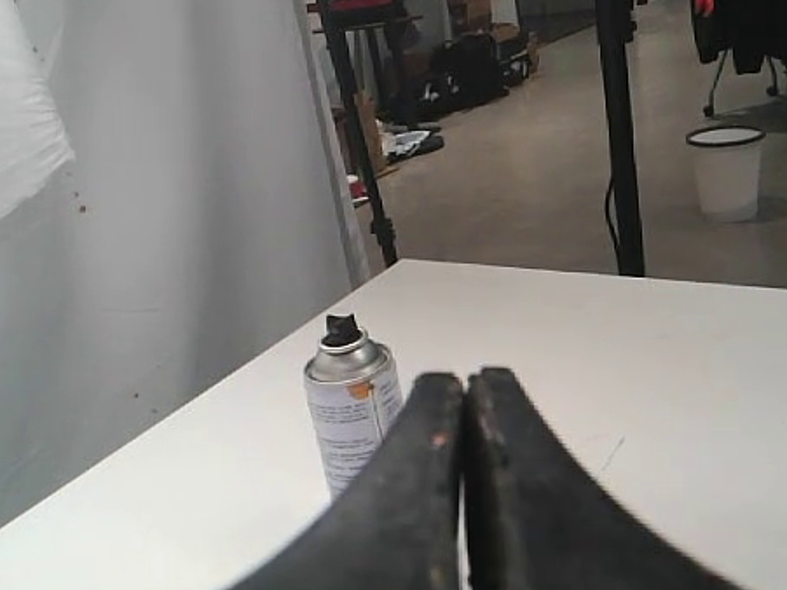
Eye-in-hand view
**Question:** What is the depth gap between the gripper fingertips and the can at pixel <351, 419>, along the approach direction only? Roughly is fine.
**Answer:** 14 inches or so.

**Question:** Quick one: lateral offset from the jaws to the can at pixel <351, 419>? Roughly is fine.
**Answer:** That's 3 inches to the left.

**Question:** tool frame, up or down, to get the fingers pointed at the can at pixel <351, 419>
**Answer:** The gripper should go down.

